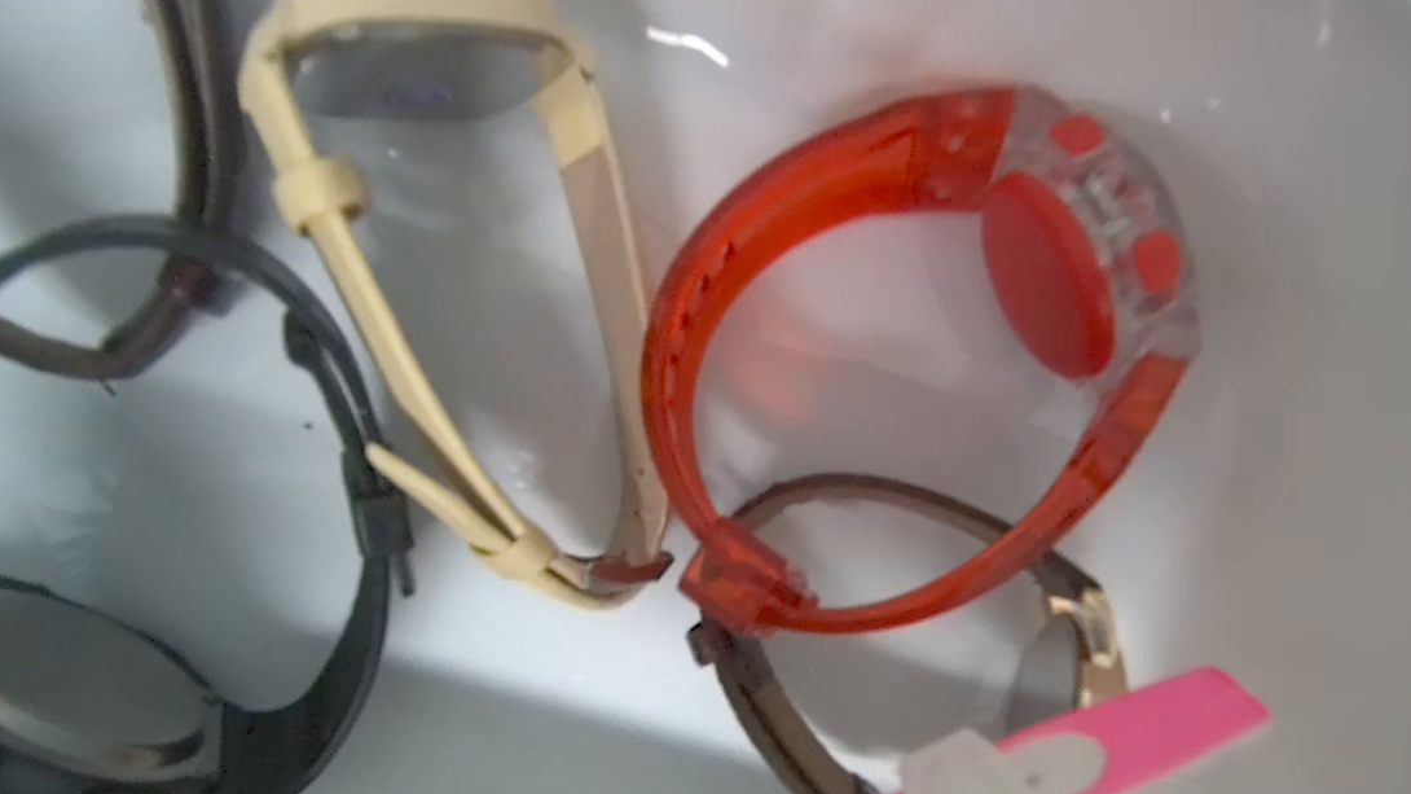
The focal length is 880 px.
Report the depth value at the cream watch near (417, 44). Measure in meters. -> 0.102m.
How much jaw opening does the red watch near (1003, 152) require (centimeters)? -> 7.4cm.
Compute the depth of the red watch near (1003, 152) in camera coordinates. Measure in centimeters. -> 12.1cm.
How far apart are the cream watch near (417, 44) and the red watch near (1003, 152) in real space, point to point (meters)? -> 0.075m.
